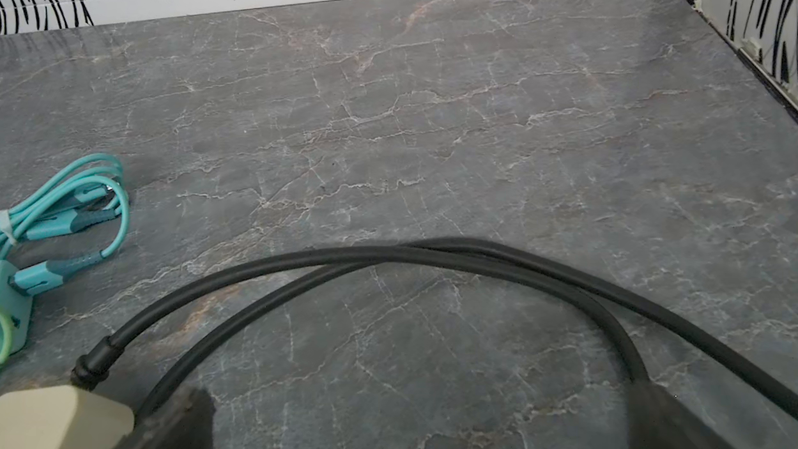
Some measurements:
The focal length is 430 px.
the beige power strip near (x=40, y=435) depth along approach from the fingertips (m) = 0.03
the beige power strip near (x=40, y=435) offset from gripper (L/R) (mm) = 136 left
